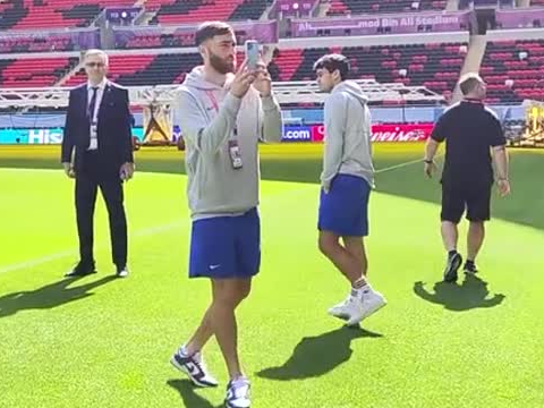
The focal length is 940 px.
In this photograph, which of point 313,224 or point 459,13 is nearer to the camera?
point 313,224

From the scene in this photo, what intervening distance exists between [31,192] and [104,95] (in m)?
8.48

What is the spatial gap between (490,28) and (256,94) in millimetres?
44983

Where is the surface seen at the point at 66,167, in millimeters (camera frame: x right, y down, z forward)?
(-1797, -322, 8206)

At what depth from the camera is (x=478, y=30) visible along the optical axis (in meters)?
47.4

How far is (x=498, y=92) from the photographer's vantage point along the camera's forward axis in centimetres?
4184

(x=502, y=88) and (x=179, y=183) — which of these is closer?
(x=179, y=183)

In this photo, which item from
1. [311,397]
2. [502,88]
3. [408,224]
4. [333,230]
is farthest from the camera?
[502,88]

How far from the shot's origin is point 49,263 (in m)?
8.81

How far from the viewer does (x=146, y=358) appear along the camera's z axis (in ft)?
17.9

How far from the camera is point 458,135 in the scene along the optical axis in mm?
7984

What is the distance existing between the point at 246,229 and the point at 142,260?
4.47m

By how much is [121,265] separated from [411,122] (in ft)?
84.0

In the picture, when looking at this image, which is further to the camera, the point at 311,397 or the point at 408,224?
the point at 408,224

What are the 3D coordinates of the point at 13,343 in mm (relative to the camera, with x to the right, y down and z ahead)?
(-1580, 854, 5727)

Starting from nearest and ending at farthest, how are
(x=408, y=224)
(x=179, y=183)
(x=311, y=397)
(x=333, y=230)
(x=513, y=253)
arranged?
(x=311, y=397) → (x=333, y=230) → (x=513, y=253) → (x=408, y=224) → (x=179, y=183)

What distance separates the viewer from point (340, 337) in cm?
600

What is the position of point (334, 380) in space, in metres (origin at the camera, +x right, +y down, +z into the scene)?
(0.34, 0.95, 5.06)

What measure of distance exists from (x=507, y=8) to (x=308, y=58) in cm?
1033

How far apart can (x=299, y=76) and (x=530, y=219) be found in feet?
111

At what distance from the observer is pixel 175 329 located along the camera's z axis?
615 centimetres

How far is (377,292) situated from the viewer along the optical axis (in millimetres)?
6783

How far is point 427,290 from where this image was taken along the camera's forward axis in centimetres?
746
